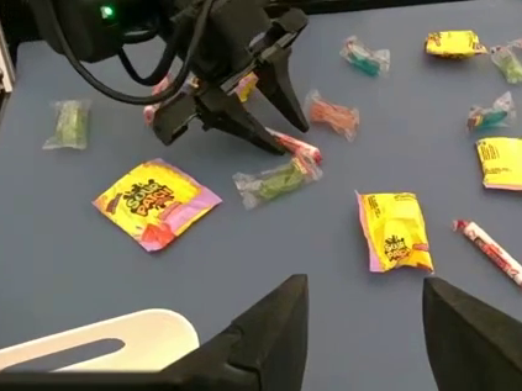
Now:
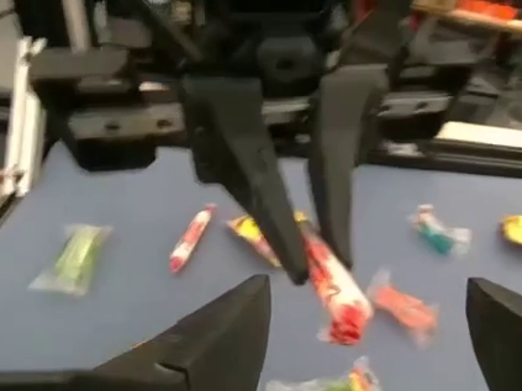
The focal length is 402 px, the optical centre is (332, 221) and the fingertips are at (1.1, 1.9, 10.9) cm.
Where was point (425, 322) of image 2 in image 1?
[351, 122]
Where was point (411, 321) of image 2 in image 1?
[341, 123]
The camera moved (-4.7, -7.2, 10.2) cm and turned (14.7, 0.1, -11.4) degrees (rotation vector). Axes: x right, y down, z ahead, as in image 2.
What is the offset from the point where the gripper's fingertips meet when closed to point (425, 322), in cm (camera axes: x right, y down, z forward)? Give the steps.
In image 1: (351, 122)
Lens distortion: small
With the camera's turn undone = (351, 122) rotated by (-14.7, -0.1, 11.4) degrees = (358, 232)
Shift in y = 232 − 322 = -90 px
Pixels from centre = 232 − 221 = 11 px
Depth = (focal length × move down − pixels from centre × move ahead) ÷ shift = (402 × (-7.2) − 11 × 10.2) ÷ (-90) = (-2894.4 − 112.2) ÷ (-90) = -3006.6 ÷ (-90) = 33.4 cm
Right of the camera = (x − centre x) × depth ÷ focal length = (425 − 332) × 33.4 ÷ 402 = 7.7 cm
Down from the camera = (y − centre y) × depth ÷ focal length = (322 − 221) × 33.4 ÷ 402 = 8.4 cm
Offset = (right, down, depth) − fingertips = (7.7, 8.4, 33.4) − (1.1, 1.9, 10.9) = (6.6, 6.5, 22.5) cm
Would the fingertips close on that exact spot? no
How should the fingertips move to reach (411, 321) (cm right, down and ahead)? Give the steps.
In image 1: (341, 123)
Lens distortion: small
With the camera's turn undone = (341, 123) rotated by (-14.7, -0.1, 11.4) degrees = (349, 231)
Shift in y = 231 − 321 = -90 px
Pixels from centre = 231 − 221 = 10 px
Depth = (focal length × move down − pixels from centre × move ahead) ÷ shift = (402 × (-7.2) − 10 × 10.2) ÷ (-90) = (-2894.4 − 102) ÷ (-90) = -2996.4 ÷ (-90) = 33.3 cm
Right of the camera = (x − centre x) × depth ÷ focal length = (411 − 332) × 33.3 ÷ 402 = 6.5 cm
Down from the camera = (y − centre y) × depth ÷ focal length = (321 − 221) × 33.3 ÷ 402 = 8.3 cm
Offset = (right, down, depth) − fingertips = (6.5, 8.3, 33.3) − (1.1, 1.9, 10.9) = (5.4, 6.4, 22.4) cm
Would the fingertips close on that exact spot? no
